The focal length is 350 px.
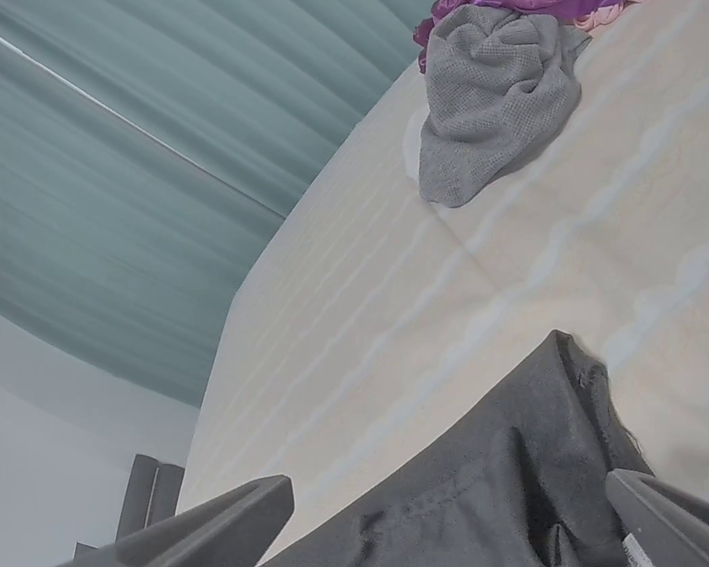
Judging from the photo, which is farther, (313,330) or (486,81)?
(313,330)

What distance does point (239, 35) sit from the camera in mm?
1235

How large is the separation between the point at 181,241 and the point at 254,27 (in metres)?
1.030

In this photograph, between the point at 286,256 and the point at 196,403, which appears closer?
the point at 286,256

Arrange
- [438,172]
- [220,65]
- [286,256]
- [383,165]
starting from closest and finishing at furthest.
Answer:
[438,172], [383,165], [286,256], [220,65]

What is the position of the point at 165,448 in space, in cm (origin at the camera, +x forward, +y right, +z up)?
(209.0, -128.5, -103.8)

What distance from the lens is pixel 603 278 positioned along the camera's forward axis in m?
0.151

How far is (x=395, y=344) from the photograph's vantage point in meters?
0.289

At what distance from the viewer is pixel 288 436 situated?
38.6 centimetres

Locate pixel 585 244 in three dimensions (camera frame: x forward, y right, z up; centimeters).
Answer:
(17.0, 13.0, 2.5)

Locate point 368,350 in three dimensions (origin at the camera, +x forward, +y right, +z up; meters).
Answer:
(0.322, 0.013, -0.062)

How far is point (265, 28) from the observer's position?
1.227 meters

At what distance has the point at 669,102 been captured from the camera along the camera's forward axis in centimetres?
15.4

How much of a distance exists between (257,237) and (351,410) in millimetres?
1551

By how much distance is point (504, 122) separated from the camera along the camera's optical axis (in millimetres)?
239

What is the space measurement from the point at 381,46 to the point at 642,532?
1588mm

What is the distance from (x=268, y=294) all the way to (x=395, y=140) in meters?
0.474

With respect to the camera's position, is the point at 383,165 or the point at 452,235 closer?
the point at 452,235

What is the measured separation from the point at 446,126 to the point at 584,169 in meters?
0.132

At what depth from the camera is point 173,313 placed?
1969 millimetres

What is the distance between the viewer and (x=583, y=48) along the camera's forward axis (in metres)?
0.269

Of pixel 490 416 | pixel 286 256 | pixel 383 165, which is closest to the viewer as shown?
pixel 490 416

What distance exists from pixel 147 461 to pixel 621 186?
262.4 centimetres
